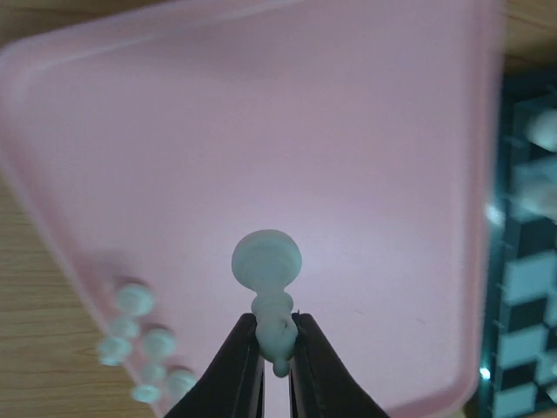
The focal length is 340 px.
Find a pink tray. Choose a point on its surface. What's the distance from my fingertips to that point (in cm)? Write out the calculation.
Where the fingertips would meet: pixel (277, 333), depth ≈ 9.5 cm
Pink tray: pixel (171, 130), depth ≈ 15.7 cm
Ahead = object depth - fingertip depth = 15.7 - 9.5 = 6.2 cm
Right of the fingertips ≈ -4.9 cm
Down from the fingertips ≈ -7.2 cm
Total distance = √(ahead² + right² + down²) = √(6.2² + (-4.9)² + (-7.2)²) = 10.7 cm
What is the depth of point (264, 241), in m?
0.091
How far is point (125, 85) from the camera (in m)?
0.146
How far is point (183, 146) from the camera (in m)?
0.161
